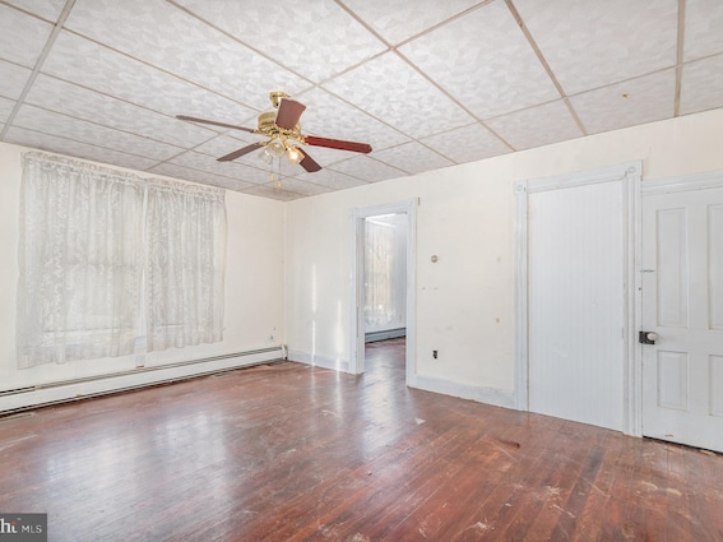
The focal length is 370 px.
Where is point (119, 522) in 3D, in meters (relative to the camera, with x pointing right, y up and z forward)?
(-1.36, -1.41, 2.07)

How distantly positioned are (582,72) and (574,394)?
281 cm

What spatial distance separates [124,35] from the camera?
2053mm

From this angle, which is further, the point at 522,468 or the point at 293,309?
the point at 293,309

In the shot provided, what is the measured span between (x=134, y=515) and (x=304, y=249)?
4372 millimetres

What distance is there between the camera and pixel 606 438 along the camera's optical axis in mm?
3120

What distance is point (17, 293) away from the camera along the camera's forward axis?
3804mm

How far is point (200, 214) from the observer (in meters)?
5.17

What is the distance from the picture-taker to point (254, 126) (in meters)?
3.22

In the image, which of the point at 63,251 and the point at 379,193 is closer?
the point at 63,251

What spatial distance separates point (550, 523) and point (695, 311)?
2161mm

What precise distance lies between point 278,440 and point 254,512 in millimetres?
962

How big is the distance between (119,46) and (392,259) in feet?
23.2

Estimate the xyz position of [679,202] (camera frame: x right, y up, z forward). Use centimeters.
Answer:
(266, 58, 301)

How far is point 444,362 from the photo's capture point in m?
4.38

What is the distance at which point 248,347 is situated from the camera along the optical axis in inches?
229

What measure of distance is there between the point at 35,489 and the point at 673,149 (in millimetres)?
5359

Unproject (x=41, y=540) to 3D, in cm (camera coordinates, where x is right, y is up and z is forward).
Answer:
(-168, -141, 194)

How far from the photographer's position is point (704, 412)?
9.43ft

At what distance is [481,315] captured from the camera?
13.4 ft

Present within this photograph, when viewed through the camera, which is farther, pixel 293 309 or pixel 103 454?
pixel 293 309

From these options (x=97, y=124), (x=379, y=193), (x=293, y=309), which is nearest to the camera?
(x=97, y=124)

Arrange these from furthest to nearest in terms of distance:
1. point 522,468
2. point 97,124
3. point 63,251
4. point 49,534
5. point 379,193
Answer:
point 379,193 → point 63,251 → point 97,124 → point 522,468 → point 49,534
